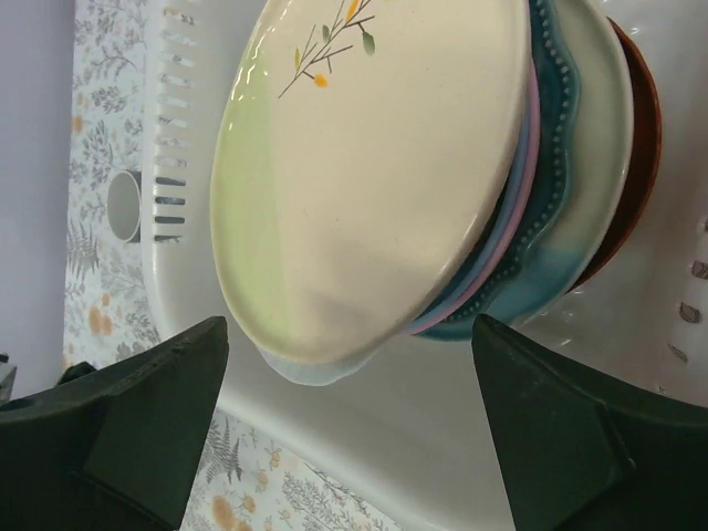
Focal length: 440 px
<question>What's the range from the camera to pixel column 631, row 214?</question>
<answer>Around 19.1 cm.</answer>
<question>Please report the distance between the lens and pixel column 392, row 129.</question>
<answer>Looks like 16.1 cm.</answer>
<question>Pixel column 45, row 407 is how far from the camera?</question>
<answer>About 7.2 cm from the camera.</answer>
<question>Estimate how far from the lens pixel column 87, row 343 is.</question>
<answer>Depth: 68.8 cm.</answer>
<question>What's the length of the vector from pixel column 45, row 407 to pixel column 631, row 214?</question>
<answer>Close to 21.7 cm.</answer>
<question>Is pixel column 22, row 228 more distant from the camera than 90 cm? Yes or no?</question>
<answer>No.</answer>
